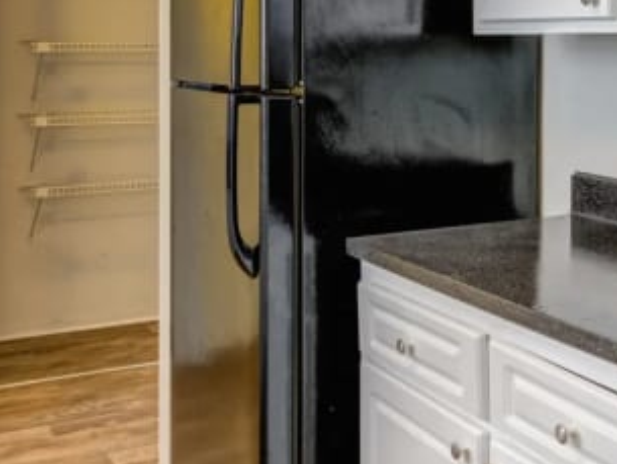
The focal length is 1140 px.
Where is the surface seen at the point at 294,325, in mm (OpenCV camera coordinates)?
(-25, 203, 2529)

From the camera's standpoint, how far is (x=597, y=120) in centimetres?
249

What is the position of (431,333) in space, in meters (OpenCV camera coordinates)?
(0.23, 0.18, 2.08)

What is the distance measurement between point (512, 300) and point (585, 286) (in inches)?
6.1

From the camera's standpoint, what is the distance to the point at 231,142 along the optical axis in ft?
8.45

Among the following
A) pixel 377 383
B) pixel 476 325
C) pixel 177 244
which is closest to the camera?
pixel 476 325

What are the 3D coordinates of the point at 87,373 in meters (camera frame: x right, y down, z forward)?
(-0.86, 0.57, 4.78)

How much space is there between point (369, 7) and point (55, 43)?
3070 mm

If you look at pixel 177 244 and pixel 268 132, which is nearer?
pixel 268 132

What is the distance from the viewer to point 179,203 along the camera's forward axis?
3069mm

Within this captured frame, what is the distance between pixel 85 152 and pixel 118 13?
65cm

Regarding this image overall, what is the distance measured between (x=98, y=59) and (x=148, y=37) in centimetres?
25

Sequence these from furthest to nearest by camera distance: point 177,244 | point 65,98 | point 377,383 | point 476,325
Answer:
point 65,98 → point 177,244 → point 377,383 → point 476,325

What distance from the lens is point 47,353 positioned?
512cm

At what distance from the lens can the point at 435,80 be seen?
8.39 feet

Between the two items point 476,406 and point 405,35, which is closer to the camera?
point 476,406

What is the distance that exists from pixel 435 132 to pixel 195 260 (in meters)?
0.74

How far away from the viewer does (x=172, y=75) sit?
3.07m

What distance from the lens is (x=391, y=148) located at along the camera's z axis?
2522 millimetres

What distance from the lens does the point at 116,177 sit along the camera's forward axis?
549 cm

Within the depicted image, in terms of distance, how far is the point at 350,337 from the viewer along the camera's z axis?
8.36 ft

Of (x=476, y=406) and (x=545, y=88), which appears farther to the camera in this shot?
(x=545, y=88)

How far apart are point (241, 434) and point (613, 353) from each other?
4.42ft
